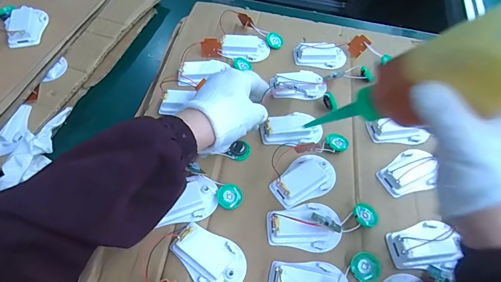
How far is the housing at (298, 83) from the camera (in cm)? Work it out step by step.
Endpoints: (269, 83), (327, 87)
True span ≈ 8.3 cm
Apparent span = √((327 − 269)² + (87 − 83)²) = 58 px
Focal length ≈ 320 px
Distance = focal length × true span ÷ apparent span = 320 × 8.3 ÷ 58 = 45.8 cm
